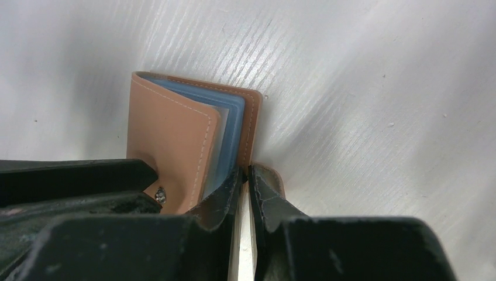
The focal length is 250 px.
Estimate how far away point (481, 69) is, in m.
0.112
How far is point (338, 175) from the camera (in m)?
0.140
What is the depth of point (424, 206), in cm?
13.2
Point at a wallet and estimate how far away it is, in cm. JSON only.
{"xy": [193, 116], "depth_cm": 11.0}
